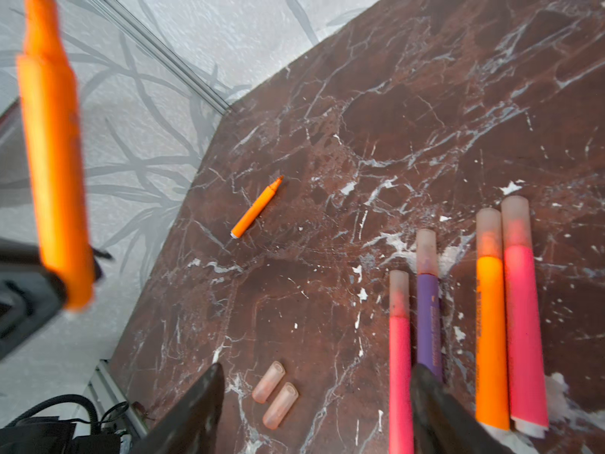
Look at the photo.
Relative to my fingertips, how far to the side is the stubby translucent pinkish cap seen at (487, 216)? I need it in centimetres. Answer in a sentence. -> Compared with the fingertips, the stubby translucent pinkish cap seen at (487, 216) sits off to the side by 13.0 cm to the right.
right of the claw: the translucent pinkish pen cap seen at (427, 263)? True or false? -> True.
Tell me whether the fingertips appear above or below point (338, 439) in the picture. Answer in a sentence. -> In the picture, the fingertips are above point (338, 439).
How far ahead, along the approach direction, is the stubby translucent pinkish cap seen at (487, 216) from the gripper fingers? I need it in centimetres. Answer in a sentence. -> Moving straight along its axis, the tool tip reaches the level of the stubby translucent pinkish cap seen at (487, 216) after 10.7 cm.
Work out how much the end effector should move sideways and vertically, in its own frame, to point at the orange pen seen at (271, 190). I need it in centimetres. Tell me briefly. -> Shift 6.2 cm to the left and 4.1 cm down.
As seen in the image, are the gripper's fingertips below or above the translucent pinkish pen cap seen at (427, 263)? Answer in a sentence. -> The gripper's fingertips appear below the translucent pinkish pen cap seen at (427, 263) in the image.
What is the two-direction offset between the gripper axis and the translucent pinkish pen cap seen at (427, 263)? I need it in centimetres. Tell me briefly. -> Shift 9.1 cm to the right and 2.5 cm down.
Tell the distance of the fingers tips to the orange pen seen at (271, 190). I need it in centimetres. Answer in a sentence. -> The orange pen seen at (271, 190) lies roughly 33.0 cm from the fingertips.
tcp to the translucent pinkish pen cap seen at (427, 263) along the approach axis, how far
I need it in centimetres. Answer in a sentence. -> To be level with the translucent pinkish pen cap seen at (427, 263), the gripper must still advance 10.4 cm.
